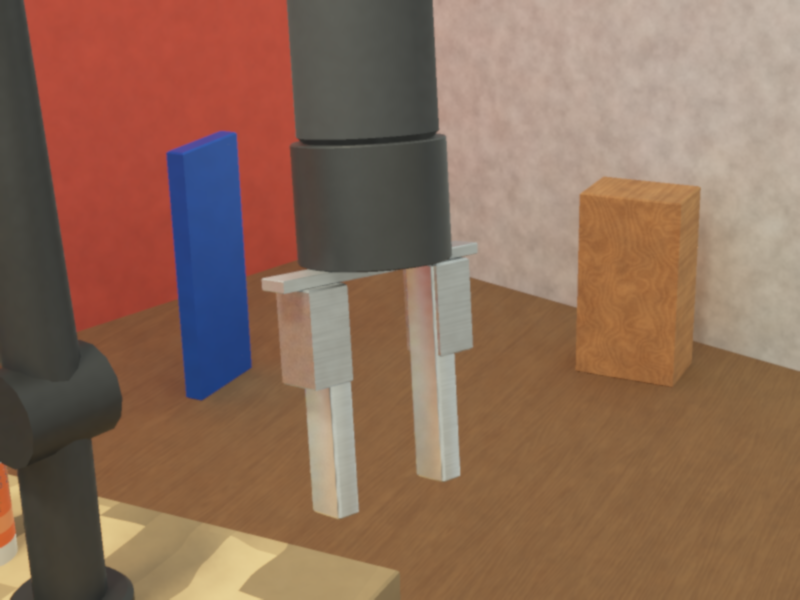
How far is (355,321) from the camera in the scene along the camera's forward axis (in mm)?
3961

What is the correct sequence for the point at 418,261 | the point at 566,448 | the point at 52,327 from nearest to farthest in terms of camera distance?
1. the point at 418,261
2. the point at 52,327
3. the point at 566,448

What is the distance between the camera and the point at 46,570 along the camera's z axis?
0.931 m

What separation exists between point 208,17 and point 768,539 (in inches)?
86.22

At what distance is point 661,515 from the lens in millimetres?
2882

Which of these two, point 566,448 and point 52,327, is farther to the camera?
point 566,448

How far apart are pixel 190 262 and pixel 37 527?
244.9cm

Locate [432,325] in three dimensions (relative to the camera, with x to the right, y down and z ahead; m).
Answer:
(0.017, 0.013, 0.721)

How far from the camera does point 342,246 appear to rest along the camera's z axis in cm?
66.3

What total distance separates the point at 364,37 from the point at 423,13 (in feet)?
0.112

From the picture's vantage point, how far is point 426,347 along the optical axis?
72.7 cm

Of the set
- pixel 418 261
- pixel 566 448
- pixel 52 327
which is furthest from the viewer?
pixel 566 448

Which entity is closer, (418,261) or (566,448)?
(418,261)

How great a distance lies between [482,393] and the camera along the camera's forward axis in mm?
3476

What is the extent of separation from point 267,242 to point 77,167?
29.61 inches

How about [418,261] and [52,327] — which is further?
[52,327]

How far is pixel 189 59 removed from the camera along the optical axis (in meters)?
4.001

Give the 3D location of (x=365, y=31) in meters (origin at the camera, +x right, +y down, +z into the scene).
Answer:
(-0.016, -0.123, 0.646)

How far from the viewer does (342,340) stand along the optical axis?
67.4 centimetres

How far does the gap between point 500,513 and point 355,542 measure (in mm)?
315

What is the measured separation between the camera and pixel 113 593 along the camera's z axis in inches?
37.84

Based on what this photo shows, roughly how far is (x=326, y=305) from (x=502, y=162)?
11.323ft

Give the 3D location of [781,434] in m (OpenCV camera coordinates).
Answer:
(0.875, 0.308, 3.222)
